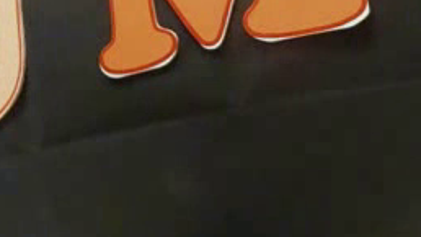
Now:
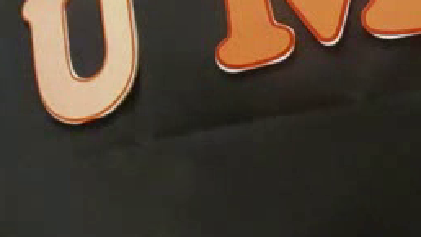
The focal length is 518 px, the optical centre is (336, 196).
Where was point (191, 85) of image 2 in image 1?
[77, 91]
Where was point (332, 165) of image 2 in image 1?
[213, 171]
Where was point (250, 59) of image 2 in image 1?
[133, 64]
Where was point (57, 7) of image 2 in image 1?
out of view
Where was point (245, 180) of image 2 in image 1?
[129, 188]
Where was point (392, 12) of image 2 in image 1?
[274, 14]
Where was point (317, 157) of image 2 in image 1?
[199, 163]
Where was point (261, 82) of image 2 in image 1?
[144, 87]
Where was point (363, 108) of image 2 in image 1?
[243, 113]
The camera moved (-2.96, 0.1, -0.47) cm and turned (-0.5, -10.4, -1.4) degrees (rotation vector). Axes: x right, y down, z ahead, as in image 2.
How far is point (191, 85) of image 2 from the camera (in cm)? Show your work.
Match in image 1: (77, 91)
Lens distortion: too large to triangulate
Estimated depth ≈ 69.2 cm
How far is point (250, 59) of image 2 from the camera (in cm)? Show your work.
Match in image 1: (133, 64)
Lens distortion: too large to triangulate
Estimated depth ≈ 65.5 cm
